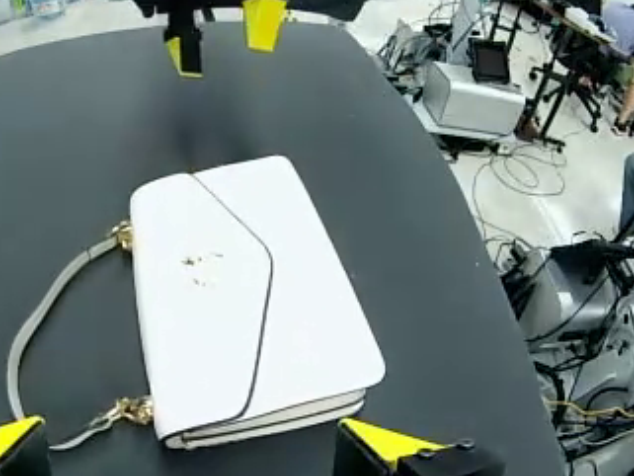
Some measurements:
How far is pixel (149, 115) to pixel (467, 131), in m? 1.709 meters
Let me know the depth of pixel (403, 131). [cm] 50.3 centimeters
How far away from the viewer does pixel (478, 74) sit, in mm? 1762 millimeters
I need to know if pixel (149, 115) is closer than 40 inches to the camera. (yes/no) yes
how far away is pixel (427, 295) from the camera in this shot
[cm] 34.7 centimeters
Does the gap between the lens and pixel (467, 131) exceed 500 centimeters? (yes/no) no
